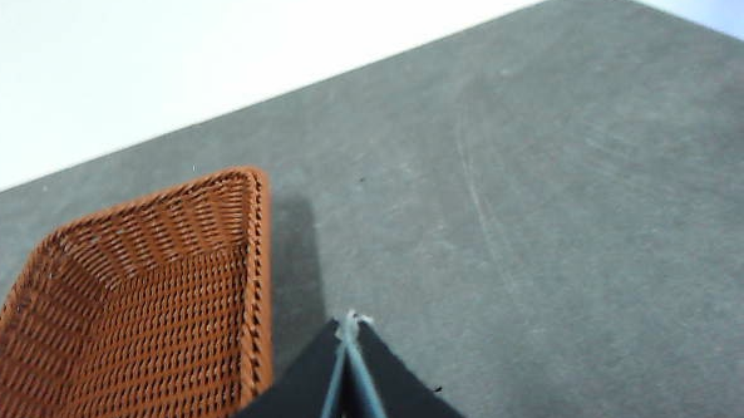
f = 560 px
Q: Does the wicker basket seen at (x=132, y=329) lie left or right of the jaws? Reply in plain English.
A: With the gripper as reference, the wicker basket seen at (x=132, y=329) sits to the left.
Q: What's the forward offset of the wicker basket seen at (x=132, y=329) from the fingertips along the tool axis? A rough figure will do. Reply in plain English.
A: Along where the gripper points, the separation between its tips and the wicker basket seen at (x=132, y=329) is 0.24 meters.
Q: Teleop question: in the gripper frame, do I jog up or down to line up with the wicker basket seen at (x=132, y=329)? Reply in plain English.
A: For pointing at the wicker basket seen at (x=132, y=329), the required vertical shift in the gripper's own frame is down.
